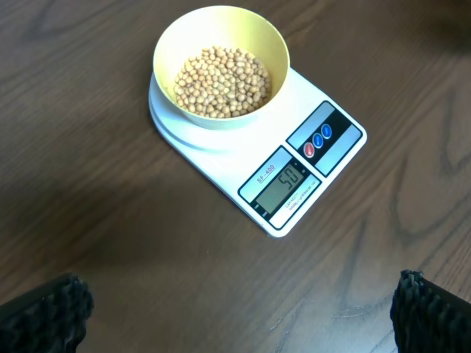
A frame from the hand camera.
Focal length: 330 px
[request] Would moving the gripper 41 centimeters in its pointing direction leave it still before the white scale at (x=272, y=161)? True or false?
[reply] false
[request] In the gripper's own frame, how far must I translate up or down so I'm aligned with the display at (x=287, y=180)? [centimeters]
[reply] down by 6.7 centimeters
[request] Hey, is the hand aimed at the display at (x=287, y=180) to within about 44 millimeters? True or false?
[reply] false
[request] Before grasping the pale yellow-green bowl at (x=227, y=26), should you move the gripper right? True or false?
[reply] false
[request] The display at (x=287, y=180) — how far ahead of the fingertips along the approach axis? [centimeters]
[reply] 21.4 centimeters
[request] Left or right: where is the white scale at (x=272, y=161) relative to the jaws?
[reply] right
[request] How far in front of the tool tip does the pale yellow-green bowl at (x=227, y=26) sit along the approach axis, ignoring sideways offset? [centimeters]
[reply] 27.8 centimeters
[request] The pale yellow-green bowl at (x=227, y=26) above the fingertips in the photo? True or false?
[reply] true
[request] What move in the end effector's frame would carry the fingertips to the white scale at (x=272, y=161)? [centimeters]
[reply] right by 2.8 centimeters, down by 5.2 centimeters, forward by 22.5 centimeters
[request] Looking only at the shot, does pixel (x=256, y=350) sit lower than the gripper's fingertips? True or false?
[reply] true
